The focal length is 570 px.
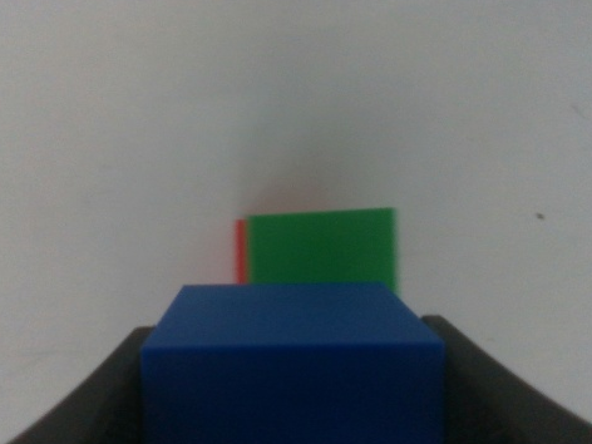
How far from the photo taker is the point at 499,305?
294 mm

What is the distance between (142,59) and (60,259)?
10.7cm

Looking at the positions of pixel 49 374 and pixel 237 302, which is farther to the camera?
pixel 49 374

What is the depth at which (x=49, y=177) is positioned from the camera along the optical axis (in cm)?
27.9

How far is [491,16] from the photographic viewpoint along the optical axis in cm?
30.1

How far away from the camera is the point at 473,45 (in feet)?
0.983

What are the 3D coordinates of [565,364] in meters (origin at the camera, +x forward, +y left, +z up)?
(0.295, -0.138, -0.073)

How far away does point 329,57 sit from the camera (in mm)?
293

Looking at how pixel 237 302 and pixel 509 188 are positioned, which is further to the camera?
pixel 509 188

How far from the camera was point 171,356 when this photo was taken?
10.1 cm

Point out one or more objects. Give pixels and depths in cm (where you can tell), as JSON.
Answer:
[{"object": "blue cube", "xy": [292, 364], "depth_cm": 10.2}, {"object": "green cube", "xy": [321, 247], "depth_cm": 18.8}, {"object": "red cube", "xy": [240, 251]}]

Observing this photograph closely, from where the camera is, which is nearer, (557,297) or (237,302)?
(237,302)

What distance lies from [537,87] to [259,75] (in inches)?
5.72

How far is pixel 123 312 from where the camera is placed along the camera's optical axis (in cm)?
27.8

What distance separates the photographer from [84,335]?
0.276 meters

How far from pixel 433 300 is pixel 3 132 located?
0.756ft

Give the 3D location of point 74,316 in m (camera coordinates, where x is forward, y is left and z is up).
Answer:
(0.276, 0.108, -0.046)

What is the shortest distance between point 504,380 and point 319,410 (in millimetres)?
32
